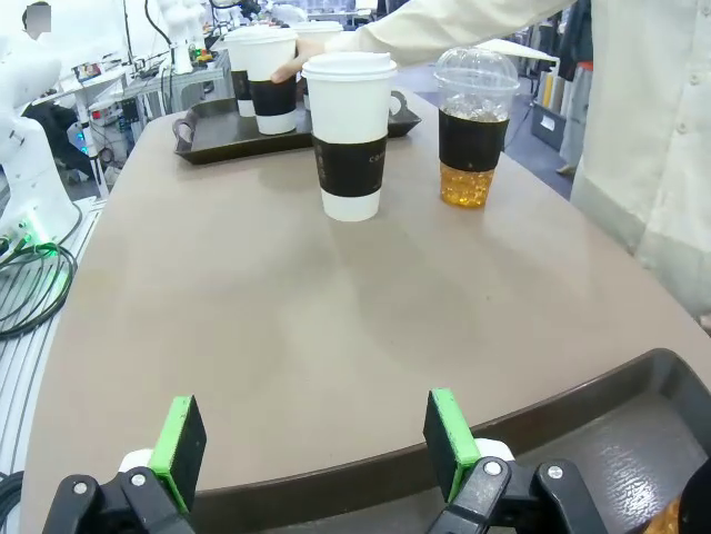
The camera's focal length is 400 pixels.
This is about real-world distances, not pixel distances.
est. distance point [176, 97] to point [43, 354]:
80.8 in
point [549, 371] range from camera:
10.6 in
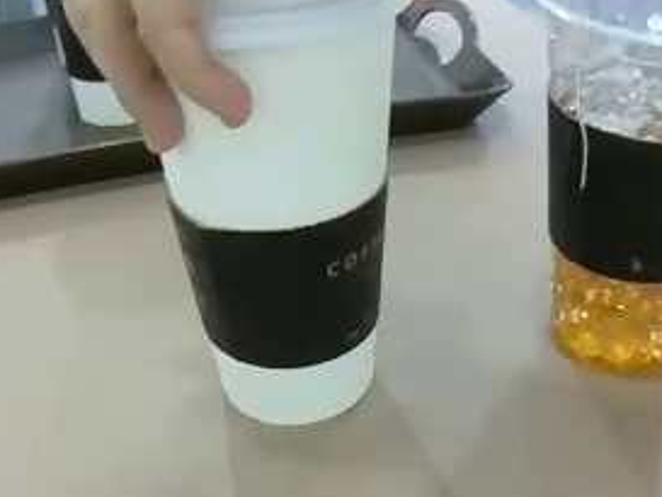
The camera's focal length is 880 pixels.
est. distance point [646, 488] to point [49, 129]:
17.1 in
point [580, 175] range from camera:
11.7 in
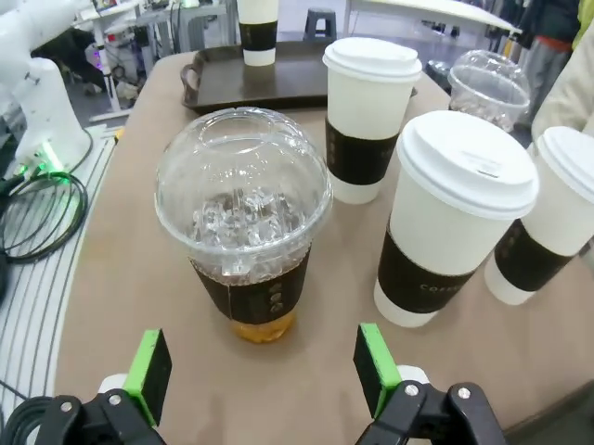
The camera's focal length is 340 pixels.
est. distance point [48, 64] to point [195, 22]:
73.3 in
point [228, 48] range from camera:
25.3 in
